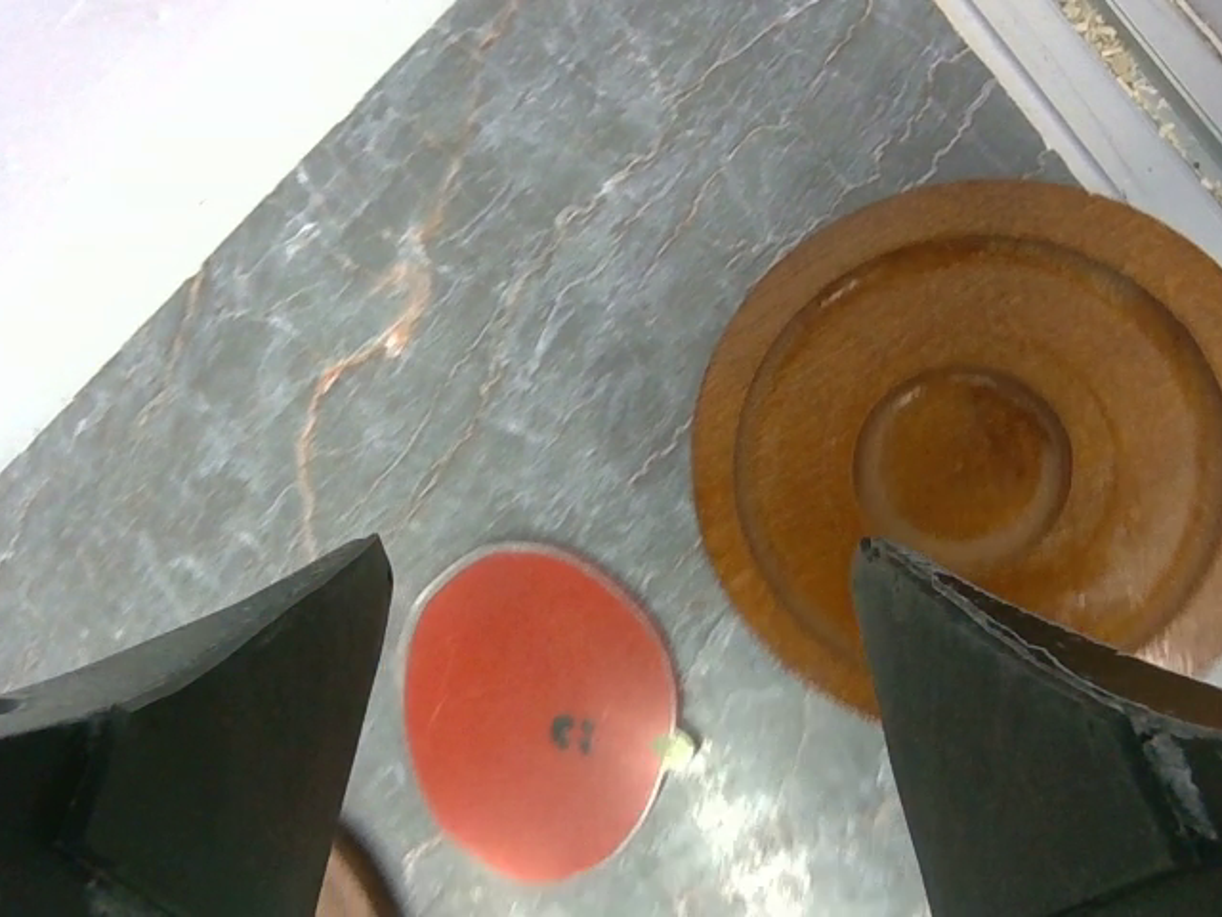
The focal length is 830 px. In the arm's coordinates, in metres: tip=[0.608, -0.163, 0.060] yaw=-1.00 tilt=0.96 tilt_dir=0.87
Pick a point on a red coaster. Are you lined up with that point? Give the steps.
Red coaster: pixel (537, 663)
Going straight down, the gripper lands at: (696, 536)
Gap right in the picture: about -0.043 m
Gap up in the picture: about -0.033 m
Picture right, in the arm's axes = (cos(yaw), sin(yaw)) = (cos(-1.00), sin(-1.00)) = (0.540, -0.841)
Picture up, in the arm's axes = (-sin(yaw), cos(yaw)) = (0.841, 0.540)
Move = gap right * picture right + gap up * picture up = -0.043 * (0.540, -0.841) + (-0.033) * (0.841, 0.540) = (-0.051, 0.018) m
New position = tip + move = (0.608, -0.163) + (-0.051, 0.018) = (0.557, -0.145) m
Length of the move = sqrt((-0.051)^2 + 0.018^2) = 0.054 m
Lined up (within 0.02 m)? 0.054 >= 0.02, so no
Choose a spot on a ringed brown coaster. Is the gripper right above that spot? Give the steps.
Ringed brown coaster: pixel (997, 396)
Going straight down, the gripper lands at: (696, 536)
Gap right in the picture: about 0.064 m
Gap up in the picture: about 0.029 m
Picture right, in the arm's axes = (cos(yaw), sin(yaw)) = (cos(-1.00), sin(-1.00)) = (0.540, -0.841)
Picture up, in the arm's axes = (-sin(yaw), cos(yaw)) = (0.841, 0.540)
Move = gap right * picture right + gap up * picture up = 0.064 * (0.540, -0.841) + 0.029 * (0.841, 0.540) = (0.059, -0.038) m
New position = tip + move = (0.608, -0.163) + (0.059, -0.038) = (0.667, -0.201) m
Length of the move = sqrt(0.059^2 + (-0.038)^2) = 0.070 m
Lined up (within 0.02 m)? 0.070 >= 0.02, so no
